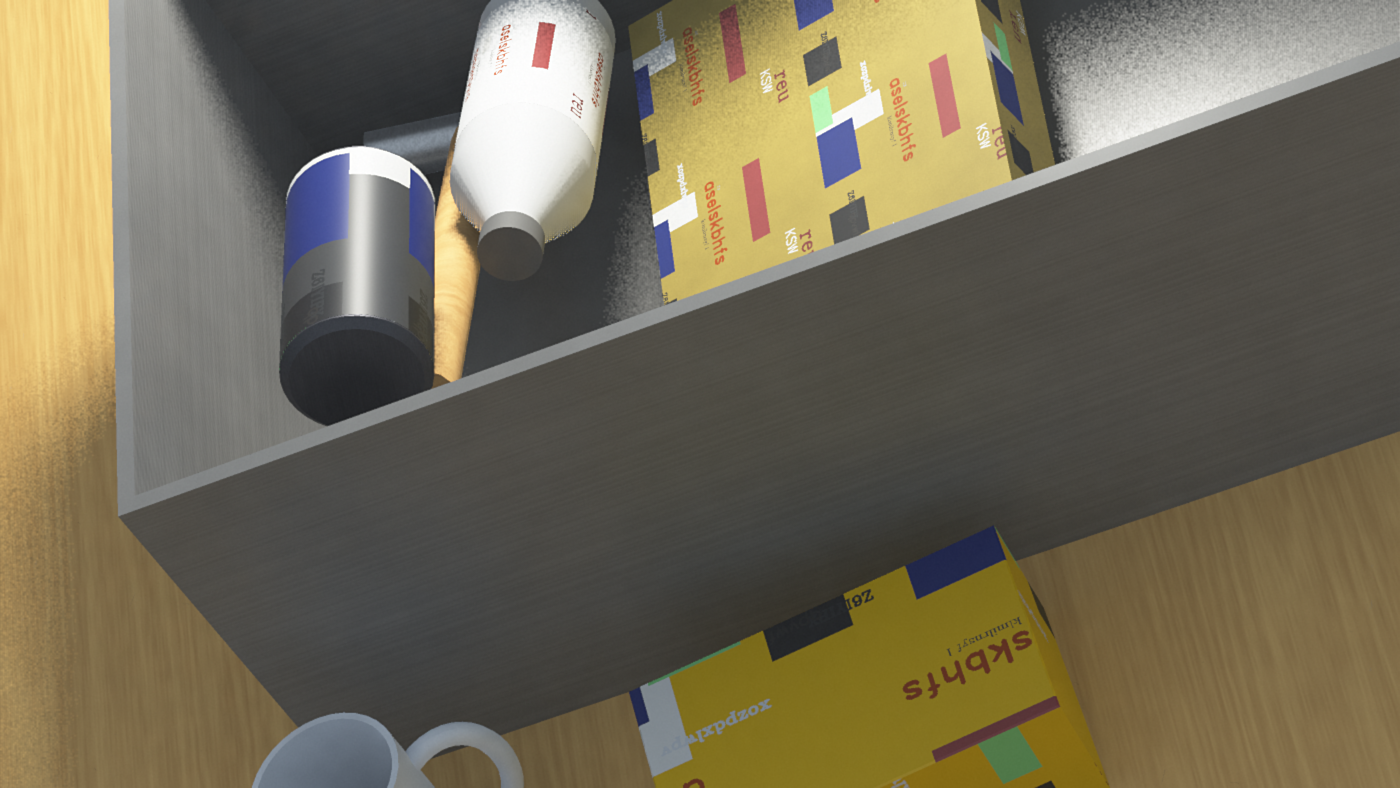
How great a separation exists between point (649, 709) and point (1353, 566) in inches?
12.00

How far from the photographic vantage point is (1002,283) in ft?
5.98

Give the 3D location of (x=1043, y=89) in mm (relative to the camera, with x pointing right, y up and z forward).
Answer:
(163, 145, 2118)

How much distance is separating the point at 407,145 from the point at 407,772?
0.43 m

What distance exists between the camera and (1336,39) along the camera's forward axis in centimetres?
206.4

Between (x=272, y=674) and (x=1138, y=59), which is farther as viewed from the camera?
(x=1138, y=59)

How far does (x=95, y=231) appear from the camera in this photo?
233.1cm

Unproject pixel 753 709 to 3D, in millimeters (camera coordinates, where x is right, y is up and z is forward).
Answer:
(23, -133, 1882)

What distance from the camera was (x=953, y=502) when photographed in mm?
1925

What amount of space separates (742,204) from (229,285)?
24.3cm

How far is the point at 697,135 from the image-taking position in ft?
6.92

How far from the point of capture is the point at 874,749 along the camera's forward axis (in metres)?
1.84

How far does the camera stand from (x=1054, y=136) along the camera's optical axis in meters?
2.10

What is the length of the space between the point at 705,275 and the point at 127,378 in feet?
0.94

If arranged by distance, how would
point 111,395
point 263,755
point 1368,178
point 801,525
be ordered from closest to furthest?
point 1368,178 < point 801,525 < point 263,755 < point 111,395

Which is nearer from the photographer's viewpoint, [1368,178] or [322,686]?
[1368,178]

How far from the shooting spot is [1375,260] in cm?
183.5

